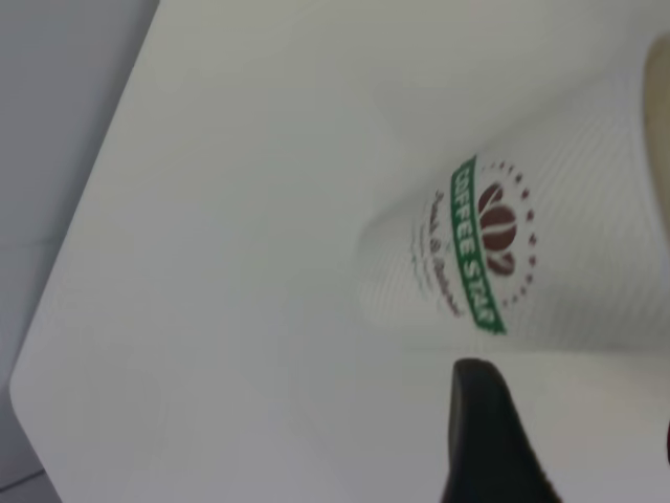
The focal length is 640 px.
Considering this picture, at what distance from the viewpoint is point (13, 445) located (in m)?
0.79

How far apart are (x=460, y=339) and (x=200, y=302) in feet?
0.61

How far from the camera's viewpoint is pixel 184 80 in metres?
0.39

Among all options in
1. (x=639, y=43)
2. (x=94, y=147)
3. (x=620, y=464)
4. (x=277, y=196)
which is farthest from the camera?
(x=94, y=147)

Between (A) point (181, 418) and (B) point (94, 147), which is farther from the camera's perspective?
(B) point (94, 147)

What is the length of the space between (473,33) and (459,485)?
0.744 feet

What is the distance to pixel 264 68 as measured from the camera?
344 mm

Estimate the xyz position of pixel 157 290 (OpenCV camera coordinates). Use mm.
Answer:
(-125, 22, 437)

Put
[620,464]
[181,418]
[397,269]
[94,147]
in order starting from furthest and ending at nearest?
1. [94,147]
2. [181,418]
3. [397,269]
4. [620,464]

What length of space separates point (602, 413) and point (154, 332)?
0.985 feet

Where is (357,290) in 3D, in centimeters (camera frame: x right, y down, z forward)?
(0.8, 1.6, 32.9)

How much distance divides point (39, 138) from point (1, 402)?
336 millimetres

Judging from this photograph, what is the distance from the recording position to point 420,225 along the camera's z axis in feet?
0.96

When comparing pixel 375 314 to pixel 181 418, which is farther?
pixel 181 418

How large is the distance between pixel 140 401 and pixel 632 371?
347 millimetres

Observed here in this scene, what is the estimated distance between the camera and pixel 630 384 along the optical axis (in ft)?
0.83

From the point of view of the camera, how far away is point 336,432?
0.35 meters

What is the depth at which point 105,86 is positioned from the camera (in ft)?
1.51

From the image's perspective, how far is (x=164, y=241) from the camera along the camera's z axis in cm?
42.3

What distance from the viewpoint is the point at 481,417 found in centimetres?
10.1

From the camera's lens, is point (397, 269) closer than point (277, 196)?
Yes

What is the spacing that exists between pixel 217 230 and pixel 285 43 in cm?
11.9

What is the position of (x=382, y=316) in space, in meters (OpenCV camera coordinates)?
(0.020, 0.029, 0.322)
